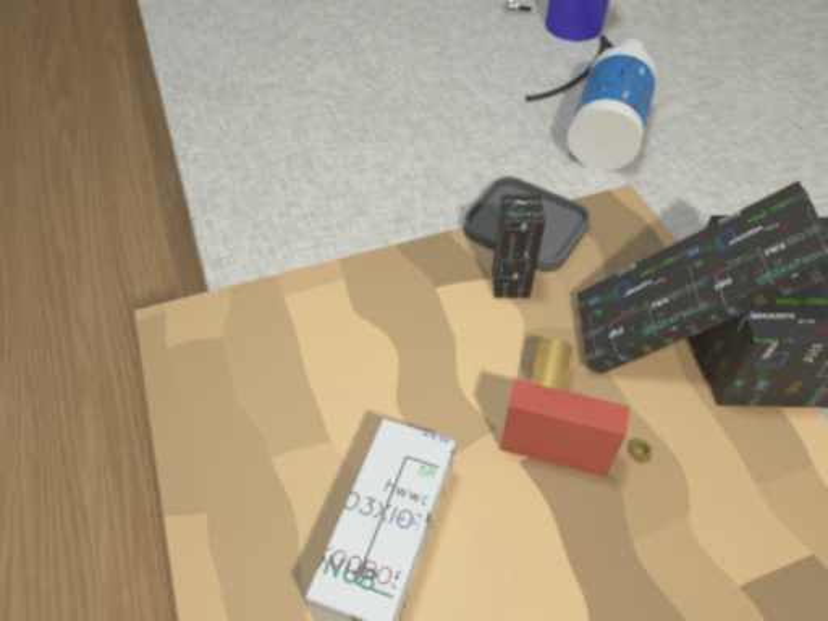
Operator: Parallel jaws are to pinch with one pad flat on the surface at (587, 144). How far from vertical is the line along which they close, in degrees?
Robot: 90°
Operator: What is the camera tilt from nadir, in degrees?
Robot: 39°
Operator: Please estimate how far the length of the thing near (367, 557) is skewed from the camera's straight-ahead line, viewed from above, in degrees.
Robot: 19°
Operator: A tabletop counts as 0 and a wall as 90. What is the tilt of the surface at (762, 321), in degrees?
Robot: 0°
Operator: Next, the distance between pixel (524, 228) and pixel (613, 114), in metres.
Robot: 0.187 m
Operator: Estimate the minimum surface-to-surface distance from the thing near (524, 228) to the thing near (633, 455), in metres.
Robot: 0.142 m
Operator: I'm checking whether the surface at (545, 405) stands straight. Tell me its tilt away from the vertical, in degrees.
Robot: 89°
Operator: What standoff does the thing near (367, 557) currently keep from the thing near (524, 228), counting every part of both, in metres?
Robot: 0.153 m
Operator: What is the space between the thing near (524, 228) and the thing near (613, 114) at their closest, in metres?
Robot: 0.151 m
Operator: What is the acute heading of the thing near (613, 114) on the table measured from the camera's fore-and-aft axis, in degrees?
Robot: 20°
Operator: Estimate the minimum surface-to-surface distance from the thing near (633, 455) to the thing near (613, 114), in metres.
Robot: 0.284 m
